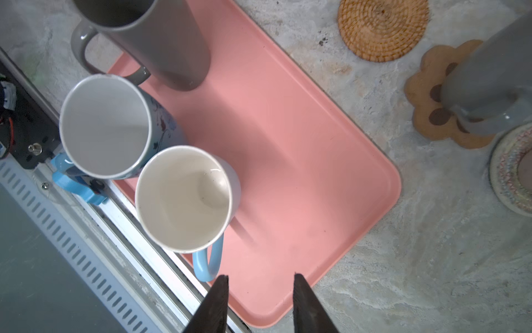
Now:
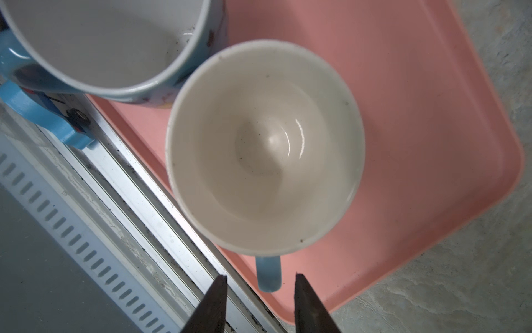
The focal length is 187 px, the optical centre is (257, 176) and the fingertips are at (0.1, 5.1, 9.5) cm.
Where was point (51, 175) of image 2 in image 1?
[77, 225]
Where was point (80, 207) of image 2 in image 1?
[96, 246]
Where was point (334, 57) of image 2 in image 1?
[258, 122]
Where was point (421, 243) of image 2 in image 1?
[345, 246]
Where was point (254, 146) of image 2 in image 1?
[211, 189]
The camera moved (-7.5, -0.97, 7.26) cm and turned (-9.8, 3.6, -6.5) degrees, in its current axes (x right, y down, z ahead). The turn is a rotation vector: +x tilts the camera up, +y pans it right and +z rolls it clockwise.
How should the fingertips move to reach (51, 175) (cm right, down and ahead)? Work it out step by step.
In image 1: (77, 225)
Lens distortion: small
Without the rotation = (77, 225) rotated by (9.8, -3.6, 6.5) degrees = (54, 172)
Disparity in x = 54 - 51 = 3 px, too small to triangulate
Depth: about 19.1 cm
Right of the camera: about -21.2 cm
Down from the camera: about -0.2 cm
Offset = (right, down, depth) - fingertips = (-21.2, -0.2, 19.1) - (0.1, 5.1, 9.5) = (-21.3, -5.3, 9.6) cm
Is that point where the fingertips would close? no
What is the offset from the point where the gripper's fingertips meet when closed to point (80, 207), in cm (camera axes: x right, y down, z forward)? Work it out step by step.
In image 1: (96, 246)
Lens distortion: small, but non-square pixels can throw off triangulation
Depth: about 19.7 cm
Right of the camera: about -18.8 cm
Down from the camera: about 3.0 cm
Offset = (right, down, depth) - fingertips = (-18.8, 3.0, 19.7) - (0.1, 5.1, 9.5) = (-18.9, -2.1, 10.2) cm
Is that point where the fingertips would close? no
